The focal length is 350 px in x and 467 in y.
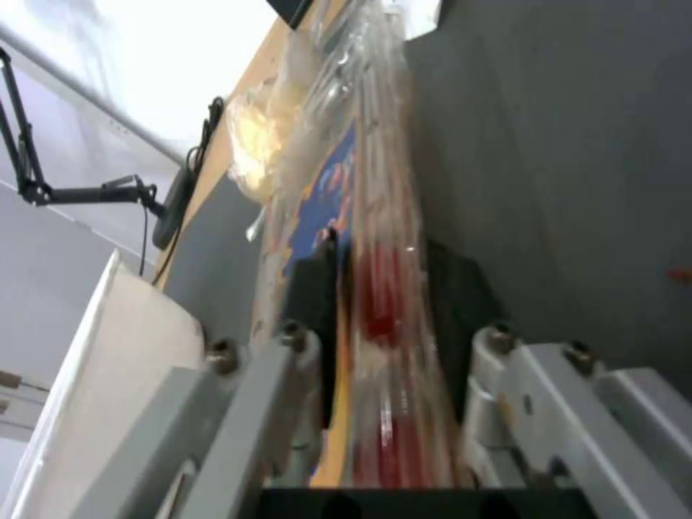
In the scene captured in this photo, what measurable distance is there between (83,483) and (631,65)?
1.048 feet

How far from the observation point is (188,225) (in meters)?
0.60

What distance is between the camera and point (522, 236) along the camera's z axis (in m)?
0.13

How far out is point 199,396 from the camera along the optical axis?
7.1 centimetres

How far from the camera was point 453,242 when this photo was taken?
6.14 inches

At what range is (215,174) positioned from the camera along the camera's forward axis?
22.63 inches

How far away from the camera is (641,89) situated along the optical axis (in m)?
0.12

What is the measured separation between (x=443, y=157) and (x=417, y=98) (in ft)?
0.15

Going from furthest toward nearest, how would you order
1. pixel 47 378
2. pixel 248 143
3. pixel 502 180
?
pixel 47 378 > pixel 248 143 > pixel 502 180

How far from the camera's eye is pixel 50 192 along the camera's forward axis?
71.1 cm

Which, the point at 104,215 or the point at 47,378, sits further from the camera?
the point at 104,215

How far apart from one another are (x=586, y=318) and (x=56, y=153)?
1152mm

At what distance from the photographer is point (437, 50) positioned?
0.21m

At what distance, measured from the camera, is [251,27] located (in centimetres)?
67.1

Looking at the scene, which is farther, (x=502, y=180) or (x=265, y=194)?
(x=265, y=194)

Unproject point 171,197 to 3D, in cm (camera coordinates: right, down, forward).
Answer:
(-36.7, -10.0, 73.3)

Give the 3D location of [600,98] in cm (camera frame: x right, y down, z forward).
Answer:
(9.2, -4.4, 12.7)

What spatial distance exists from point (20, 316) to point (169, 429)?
113.3 centimetres

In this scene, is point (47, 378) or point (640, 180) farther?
point (47, 378)

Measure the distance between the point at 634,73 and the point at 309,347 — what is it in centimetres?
13.1

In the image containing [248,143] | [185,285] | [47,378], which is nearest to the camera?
[248,143]

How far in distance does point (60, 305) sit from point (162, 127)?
472 millimetres

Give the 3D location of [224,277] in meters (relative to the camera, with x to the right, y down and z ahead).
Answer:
(-0.125, 0.012, 0.359)
